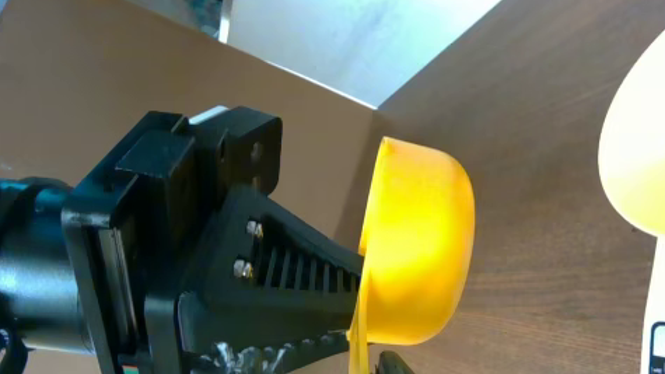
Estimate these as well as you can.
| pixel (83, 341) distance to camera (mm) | 135 |
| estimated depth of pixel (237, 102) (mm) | 958 |
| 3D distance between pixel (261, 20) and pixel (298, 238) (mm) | 797 |
